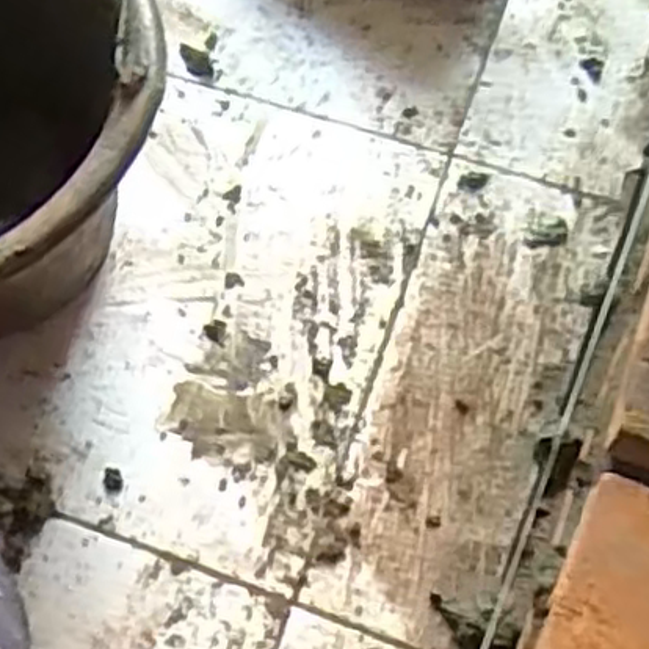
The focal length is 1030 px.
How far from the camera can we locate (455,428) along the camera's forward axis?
59.8 centimetres

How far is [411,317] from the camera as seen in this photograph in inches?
24.70

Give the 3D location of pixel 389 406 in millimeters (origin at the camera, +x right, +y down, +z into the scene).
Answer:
(37, 47, 603)

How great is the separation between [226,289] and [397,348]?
111mm

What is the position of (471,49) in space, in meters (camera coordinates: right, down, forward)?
(0.104, -0.195, 0.719)

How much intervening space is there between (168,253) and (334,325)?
4.54 inches

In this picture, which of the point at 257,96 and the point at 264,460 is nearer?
the point at 264,460

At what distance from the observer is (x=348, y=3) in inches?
28.82

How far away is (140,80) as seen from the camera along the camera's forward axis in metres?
0.496

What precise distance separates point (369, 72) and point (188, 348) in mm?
236

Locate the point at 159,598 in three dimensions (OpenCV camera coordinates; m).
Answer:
(-0.087, 0.142, 0.554)

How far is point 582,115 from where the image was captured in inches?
27.22

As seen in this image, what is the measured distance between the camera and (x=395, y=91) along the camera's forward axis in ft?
2.296

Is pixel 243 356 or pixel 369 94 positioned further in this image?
pixel 369 94

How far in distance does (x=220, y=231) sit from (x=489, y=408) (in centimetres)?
19.9

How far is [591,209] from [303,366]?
215 millimetres

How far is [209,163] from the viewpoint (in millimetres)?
672

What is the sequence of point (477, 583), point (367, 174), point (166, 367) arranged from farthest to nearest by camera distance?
point (367, 174), point (166, 367), point (477, 583)

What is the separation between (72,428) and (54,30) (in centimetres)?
22.7

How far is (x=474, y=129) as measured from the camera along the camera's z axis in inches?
26.96

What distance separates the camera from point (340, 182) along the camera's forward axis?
26.20 inches

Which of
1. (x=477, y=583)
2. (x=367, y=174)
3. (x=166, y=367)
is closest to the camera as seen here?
(x=477, y=583)
